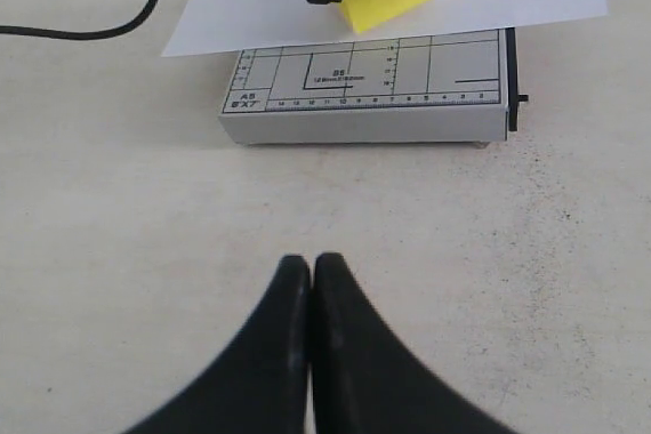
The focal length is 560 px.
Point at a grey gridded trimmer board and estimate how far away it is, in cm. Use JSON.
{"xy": [424, 88], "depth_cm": 33.2}
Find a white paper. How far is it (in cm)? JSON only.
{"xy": [236, 10], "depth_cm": 42.8}
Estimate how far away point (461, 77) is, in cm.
32.9
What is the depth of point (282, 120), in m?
0.356
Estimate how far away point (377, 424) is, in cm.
6.2
